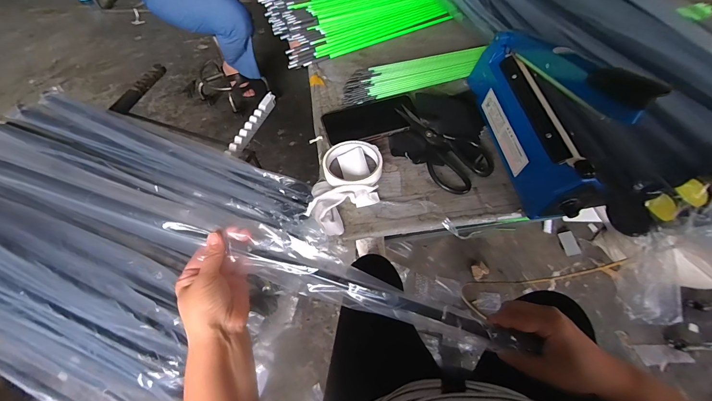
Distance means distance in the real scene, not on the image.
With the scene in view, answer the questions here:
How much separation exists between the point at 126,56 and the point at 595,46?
7.400ft

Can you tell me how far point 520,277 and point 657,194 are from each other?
82.0cm

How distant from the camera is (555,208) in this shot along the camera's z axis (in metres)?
0.39

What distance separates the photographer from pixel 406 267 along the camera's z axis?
3.729 feet

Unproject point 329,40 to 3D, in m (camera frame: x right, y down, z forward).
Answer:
(-0.054, -0.323, 0.608)

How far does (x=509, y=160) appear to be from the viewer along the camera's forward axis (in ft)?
1.48

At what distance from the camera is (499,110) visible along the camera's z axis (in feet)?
1.54

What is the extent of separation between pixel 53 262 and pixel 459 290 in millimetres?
1095

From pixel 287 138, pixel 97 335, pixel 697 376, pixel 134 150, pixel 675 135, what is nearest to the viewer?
pixel 675 135

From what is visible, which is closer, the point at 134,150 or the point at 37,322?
the point at 37,322

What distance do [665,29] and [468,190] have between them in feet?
1.21

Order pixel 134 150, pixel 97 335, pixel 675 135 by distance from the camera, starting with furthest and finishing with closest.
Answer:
pixel 134 150, pixel 97 335, pixel 675 135

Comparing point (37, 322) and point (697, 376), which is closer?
point (37, 322)

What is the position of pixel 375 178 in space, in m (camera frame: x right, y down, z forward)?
(0.029, -0.032, 0.439)

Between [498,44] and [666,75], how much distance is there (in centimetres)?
21.9

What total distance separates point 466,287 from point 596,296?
42.0 centimetres

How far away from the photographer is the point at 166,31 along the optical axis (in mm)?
1802

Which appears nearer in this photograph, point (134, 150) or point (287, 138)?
point (134, 150)

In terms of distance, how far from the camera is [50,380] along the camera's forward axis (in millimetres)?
537

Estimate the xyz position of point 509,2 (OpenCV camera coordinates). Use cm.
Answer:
(28.4, -36.6, 55.7)

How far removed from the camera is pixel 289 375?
3.193ft

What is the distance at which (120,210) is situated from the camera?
0.69 meters

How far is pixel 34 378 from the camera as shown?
540mm
